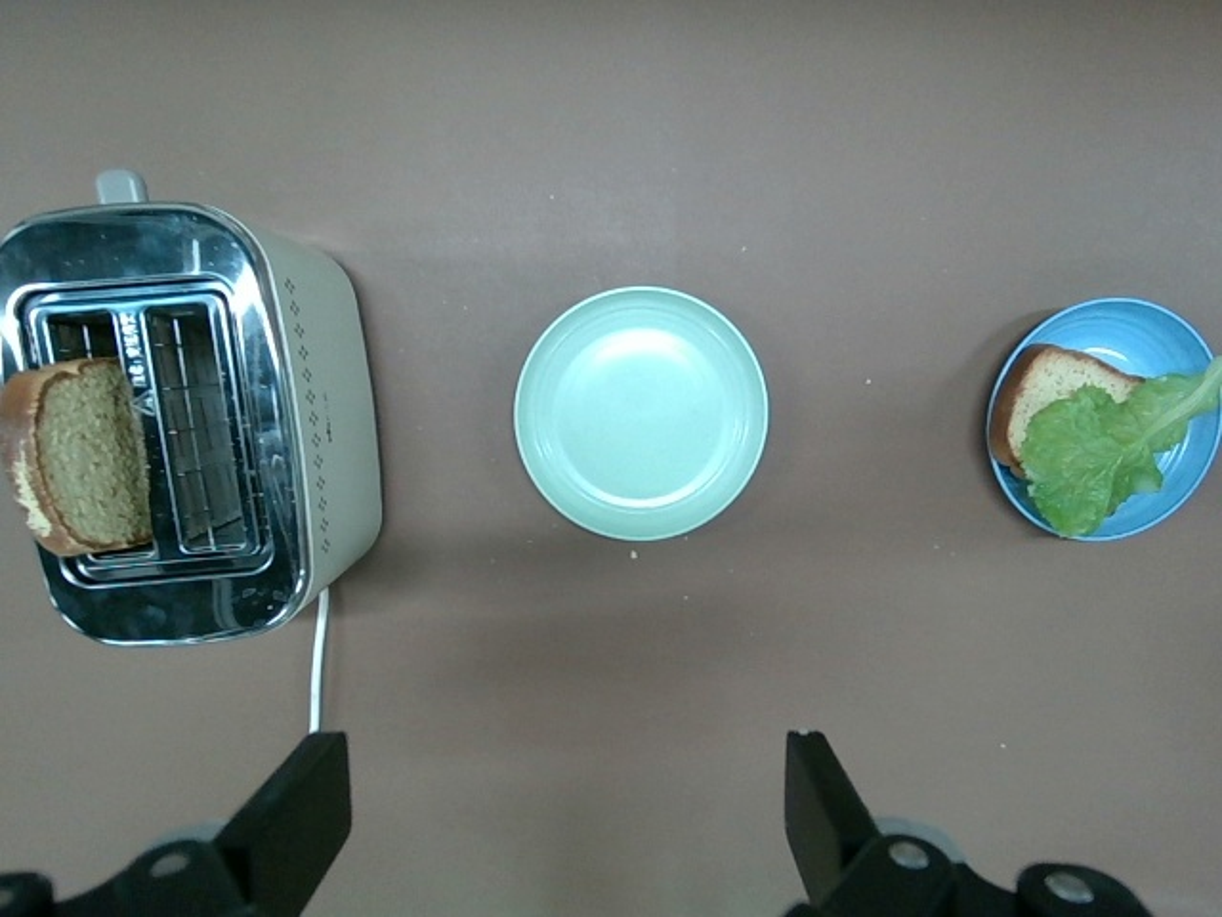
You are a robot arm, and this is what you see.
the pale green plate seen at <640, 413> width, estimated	19.9 cm
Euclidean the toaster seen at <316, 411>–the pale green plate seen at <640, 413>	24.9 cm
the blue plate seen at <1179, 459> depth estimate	61.3 cm
